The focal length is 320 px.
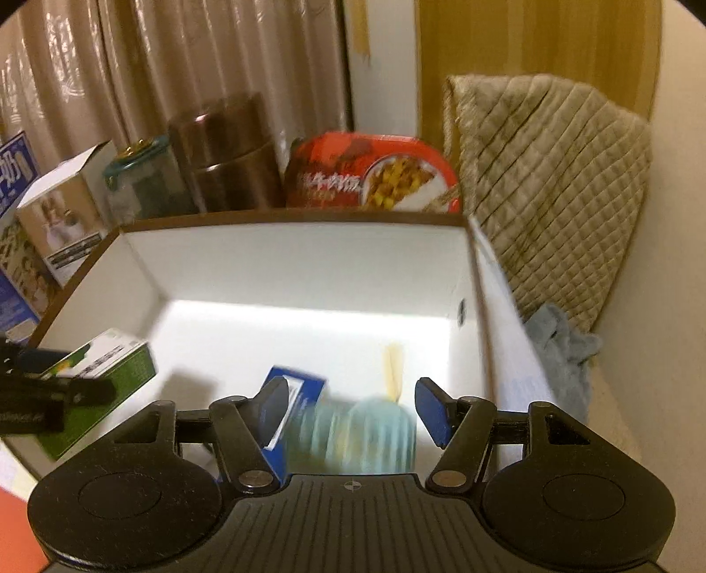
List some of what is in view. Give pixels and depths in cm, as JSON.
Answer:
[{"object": "grey cloth", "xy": [565, 357], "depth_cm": 45.5}, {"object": "quilted beige bag", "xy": [552, 190], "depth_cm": 40.3}]

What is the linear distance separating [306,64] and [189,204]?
3.181 ft

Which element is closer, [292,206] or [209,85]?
[292,206]

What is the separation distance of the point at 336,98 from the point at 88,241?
1022 millimetres

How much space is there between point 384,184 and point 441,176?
0.202ft

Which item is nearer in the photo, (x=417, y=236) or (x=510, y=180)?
(x=417, y=236)

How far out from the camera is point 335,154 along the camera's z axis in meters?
0.34

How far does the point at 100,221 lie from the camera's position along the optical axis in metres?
0.32

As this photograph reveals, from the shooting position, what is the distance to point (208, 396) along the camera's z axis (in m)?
0.27

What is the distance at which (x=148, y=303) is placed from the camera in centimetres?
33.5

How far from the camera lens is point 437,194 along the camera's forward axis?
0.32 meters

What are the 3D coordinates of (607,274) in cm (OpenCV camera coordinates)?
(50.8, -6.1, 51.2)

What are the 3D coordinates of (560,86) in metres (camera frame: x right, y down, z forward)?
(0.286, -0.301, 0.309)

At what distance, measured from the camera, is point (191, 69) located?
894 mm

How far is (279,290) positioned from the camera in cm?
30.7

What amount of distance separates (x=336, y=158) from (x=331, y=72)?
0.92 metres

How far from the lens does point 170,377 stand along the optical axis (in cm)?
28.5

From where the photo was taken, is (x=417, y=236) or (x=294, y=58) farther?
(x=294, y=58)
